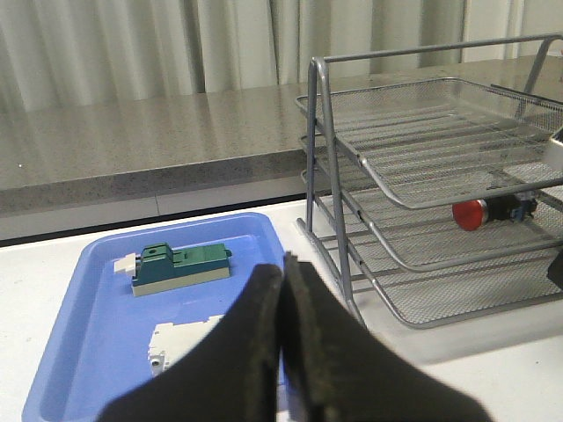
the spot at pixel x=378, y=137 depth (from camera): 21.9 in
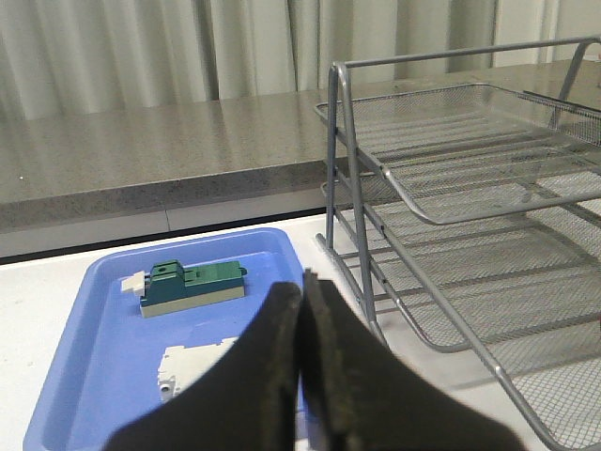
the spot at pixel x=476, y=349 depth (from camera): 11.1 in
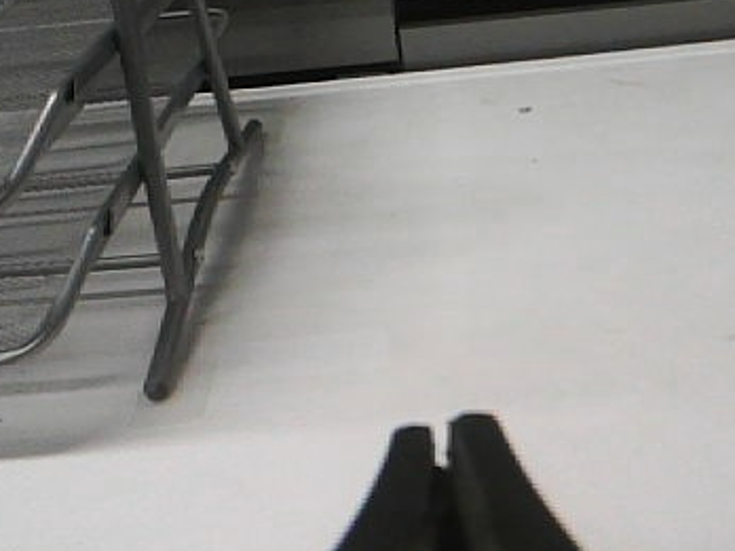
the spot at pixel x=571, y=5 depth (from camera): 27.8 in
